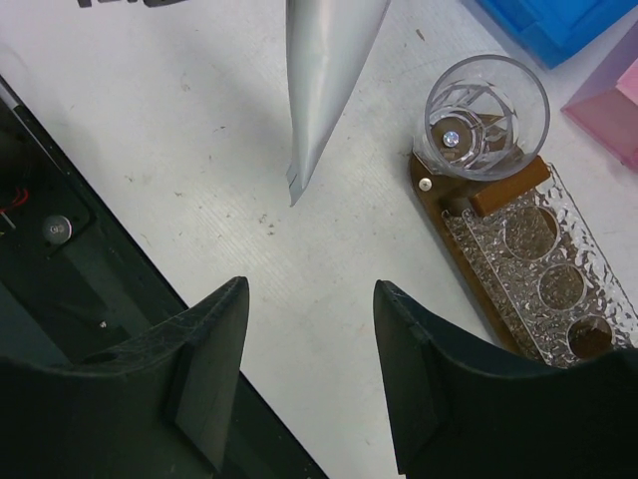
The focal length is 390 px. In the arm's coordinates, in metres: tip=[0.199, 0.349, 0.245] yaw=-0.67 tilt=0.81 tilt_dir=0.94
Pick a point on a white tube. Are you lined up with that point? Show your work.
White tube: at (331, 34)
Where the gripper would land if lowered vertically: (323, 243)
Gap right in the picture ≈ 0.008 m
Gap up in the picture ≈ 0.080 m
Picture right, in the arm's axes = (cos(yaw), sin(yaw)) = (cos(-0.67), sin(-0.67)) = (0.784, -0.621)
Picture up, in the arm's axes = (-sin(yaw), cos(yaw)) = (0.621, 0.784)
Move = gap right · picture right + gap up · picture up = 0.008 · (0.784, -0.621) + 0.080 · (0.621, 0.784) = (0.056, 0.058) m
Goal = tip + move = (0.199, 0.349) + (0.056, 0.058) = (0.255, 0.407) m
Distance to move = √(0.056² + 0.058²) = 0.081 m
Lined up (within 0.02 m)? 0.081 ≥ 0.02, so no
